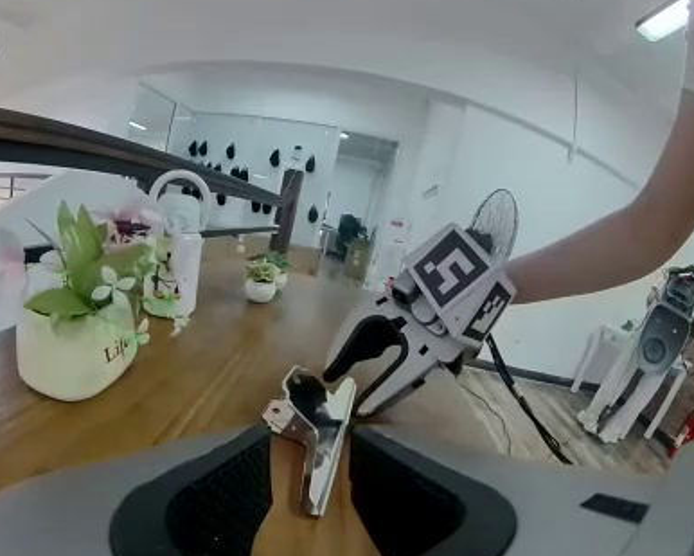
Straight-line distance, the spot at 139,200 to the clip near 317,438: 28.6 centimeters.
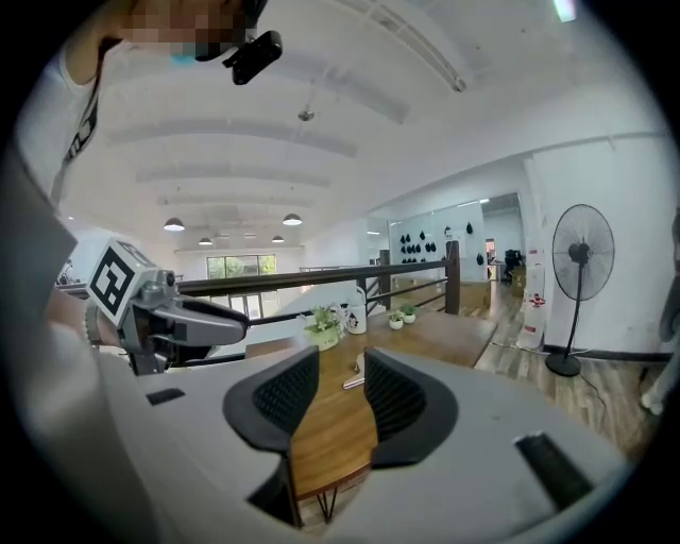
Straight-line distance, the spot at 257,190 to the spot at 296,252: 258.3 centimeters.
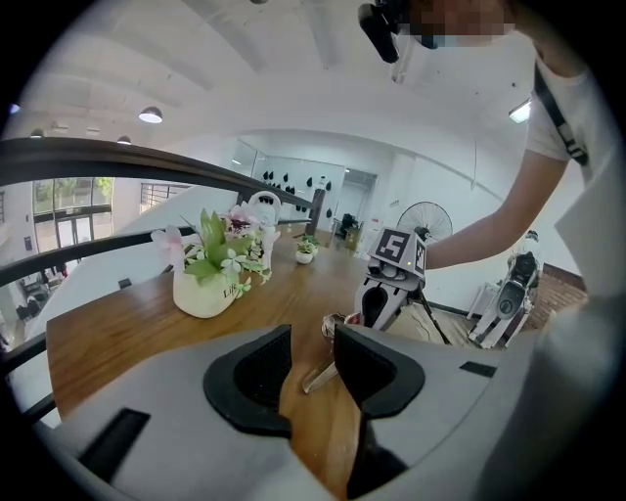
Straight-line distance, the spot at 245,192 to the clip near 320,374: 73.5 centimeters.
